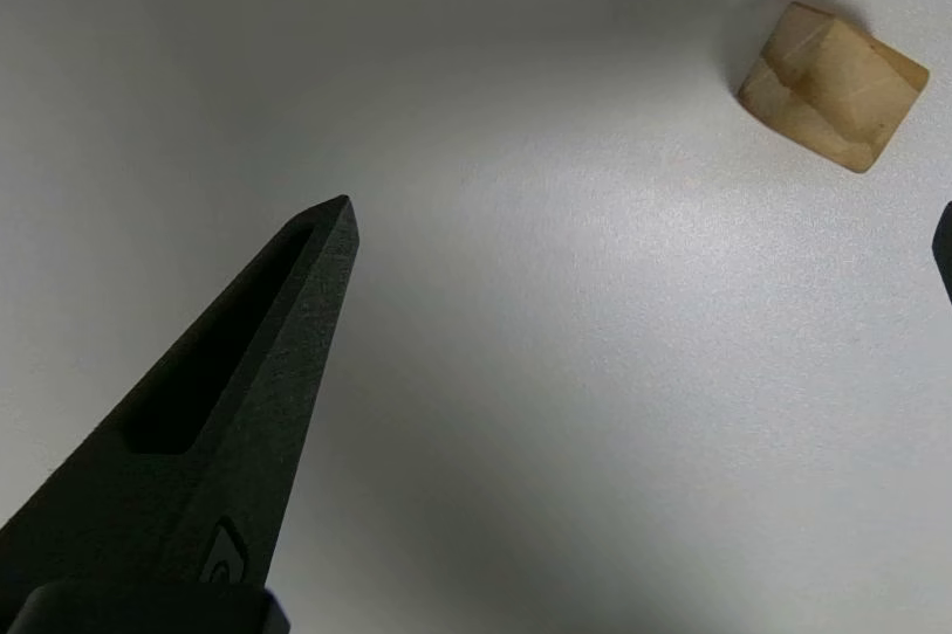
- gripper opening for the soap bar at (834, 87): 0.034 m
